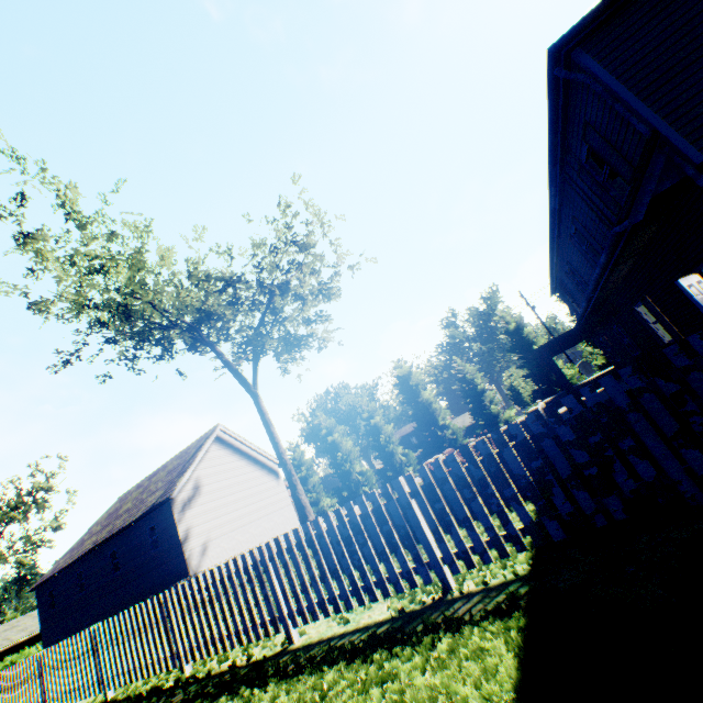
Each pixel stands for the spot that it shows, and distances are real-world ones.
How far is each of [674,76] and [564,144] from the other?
346cm

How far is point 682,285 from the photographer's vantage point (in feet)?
24.2

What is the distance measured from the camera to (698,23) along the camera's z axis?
592cm

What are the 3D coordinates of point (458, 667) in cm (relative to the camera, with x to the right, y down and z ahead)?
(79, 234, 260)

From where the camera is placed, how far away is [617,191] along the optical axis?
8.82m

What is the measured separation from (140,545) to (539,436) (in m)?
28.0

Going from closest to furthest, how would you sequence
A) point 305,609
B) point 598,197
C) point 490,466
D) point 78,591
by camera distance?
point 490,466 → point 305,609 → point 598,197 → point 78,591

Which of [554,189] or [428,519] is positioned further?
[554,189]

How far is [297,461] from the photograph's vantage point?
40.8m

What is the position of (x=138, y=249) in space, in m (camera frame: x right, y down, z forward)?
(-10.87, -5.19, 17.97)

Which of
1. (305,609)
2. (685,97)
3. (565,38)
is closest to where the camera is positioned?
(305,609)

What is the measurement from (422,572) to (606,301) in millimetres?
15515

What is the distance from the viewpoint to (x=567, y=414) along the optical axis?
1659 centimetres

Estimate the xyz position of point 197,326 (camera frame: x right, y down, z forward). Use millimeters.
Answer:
(-10078, -1614, 22953)

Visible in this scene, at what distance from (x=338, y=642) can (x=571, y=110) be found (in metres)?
11.2

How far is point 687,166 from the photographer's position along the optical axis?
587 cm

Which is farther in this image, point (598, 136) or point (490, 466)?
point (598, 136)

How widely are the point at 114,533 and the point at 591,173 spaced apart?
105 feet

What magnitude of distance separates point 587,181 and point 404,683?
11.7m

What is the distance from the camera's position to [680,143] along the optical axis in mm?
5887

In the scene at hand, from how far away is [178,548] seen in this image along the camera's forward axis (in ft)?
70.5

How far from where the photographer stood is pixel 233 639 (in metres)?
5.66

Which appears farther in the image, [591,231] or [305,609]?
[591,231]
